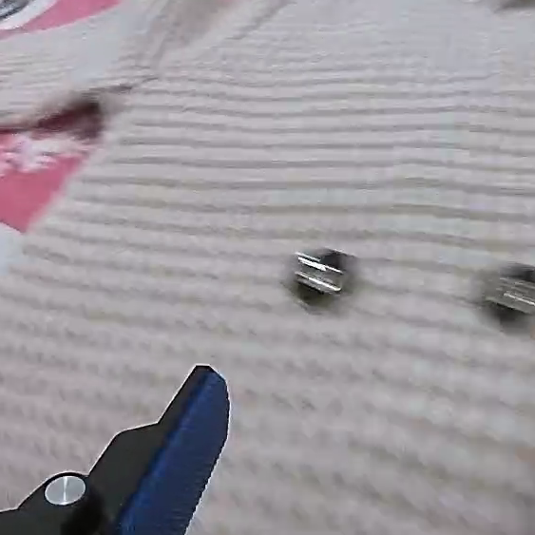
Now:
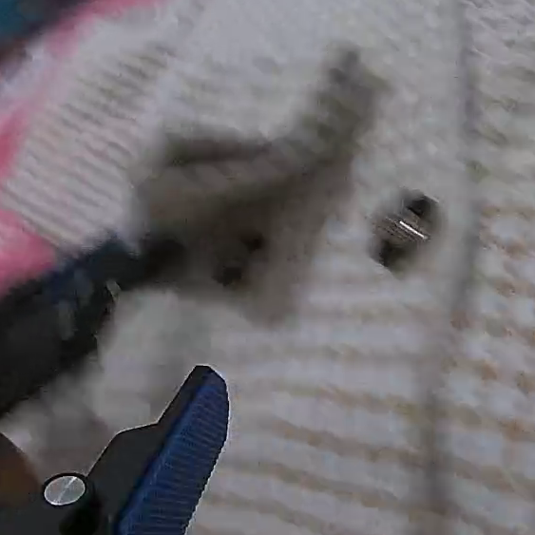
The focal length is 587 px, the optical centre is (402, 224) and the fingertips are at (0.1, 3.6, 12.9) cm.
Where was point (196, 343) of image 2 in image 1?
[247, 343]
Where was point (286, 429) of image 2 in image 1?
[369, 450]
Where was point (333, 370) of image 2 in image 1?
[431, 403]
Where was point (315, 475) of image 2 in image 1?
[407, 499]
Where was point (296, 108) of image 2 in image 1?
[405, 156]
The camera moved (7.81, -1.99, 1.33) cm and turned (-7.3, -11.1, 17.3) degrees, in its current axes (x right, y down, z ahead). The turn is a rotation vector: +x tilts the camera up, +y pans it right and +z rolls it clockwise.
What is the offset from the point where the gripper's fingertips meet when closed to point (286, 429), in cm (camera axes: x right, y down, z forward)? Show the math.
In image 1: (369, 450)
Lens distortion: noticeable, but triangulation still works here
With the camera's turn undone = (369, 450) rotated by (7.3, 11.1, -17.3) degrees = (537, 355)
Disparity in x = 537 - 286 = 251 px
Pixels from centre = 537 - 402 = 135 px
Depth = (focal length * move right - pixels from centre * move ahead) / disparity = (587 * 7.81 - 135 * 1.33) / 251 = (4584.47 - 179.55) / 251 = 4404.92 / 251 = 17.5 cm
Right of the camera ~ -3.7 cm
Down from the camera ~ 6.5 cm
Offset = (right, down, depth) - fingertips = (-3.7, 6.5, 17.5) - (0.1, 3.6, 12.9) = (-3.8, 2.9, 4.6) cm
Between the fingers? no
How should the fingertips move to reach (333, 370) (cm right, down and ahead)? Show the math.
In image 1: (431, 403)
Lens distortion: small
With the camera's turn undone = (431, 403) rotated by (7.3, 11.1, -17.3) degrees = (585, 296)
Disparity in x = 585 - 333 = 252 px
Pixels from centre = 585 - 402 = 183 px
Depth = (focal length * move right - pixels from centre * move ahead) / disparity = (587 * 7.81 - 183 * 1.33) / 252 = (4584.47 - 243.39) / 252 = 4341.08 / 252 = 17.2 cm
Right of the camera = (x - centre x) * depth / focal length = (333 - 402) * 17.2 / 587 = -2.0 cm
Down from the camera = (y - centre y) * depth / focal length = (370 - 224) * 17.2 / 587 = 4.3 cm
Offset = (right, down, depth) - fingertips = (-2.0, 4.3, 17.2) - (0.1, 3.6, 12.9) = (-2.1, 0.7, 4.3) cm
Between the fingers? no
